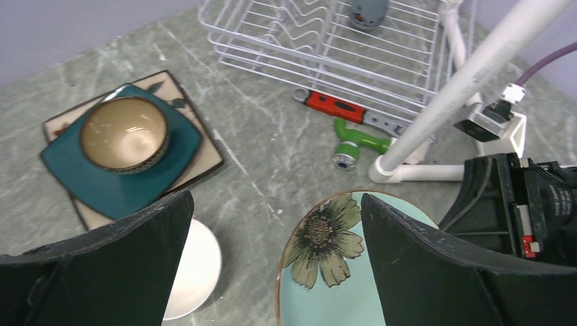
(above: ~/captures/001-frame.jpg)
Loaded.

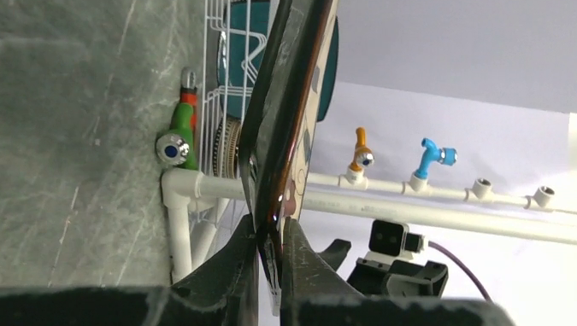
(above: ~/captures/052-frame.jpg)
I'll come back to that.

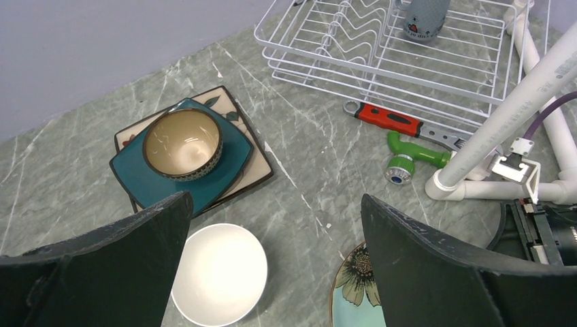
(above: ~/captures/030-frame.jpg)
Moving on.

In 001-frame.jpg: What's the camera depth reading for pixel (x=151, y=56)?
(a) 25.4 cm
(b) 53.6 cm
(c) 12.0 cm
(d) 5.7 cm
(b)
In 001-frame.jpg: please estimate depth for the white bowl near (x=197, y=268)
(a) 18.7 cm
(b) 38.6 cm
(b)
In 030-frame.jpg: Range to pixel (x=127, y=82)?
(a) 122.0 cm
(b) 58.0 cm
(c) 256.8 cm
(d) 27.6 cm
(b)
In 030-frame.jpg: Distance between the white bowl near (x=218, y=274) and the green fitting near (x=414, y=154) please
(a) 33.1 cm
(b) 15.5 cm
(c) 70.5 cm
(a)
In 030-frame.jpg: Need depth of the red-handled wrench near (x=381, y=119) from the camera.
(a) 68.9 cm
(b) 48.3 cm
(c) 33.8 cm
(b)
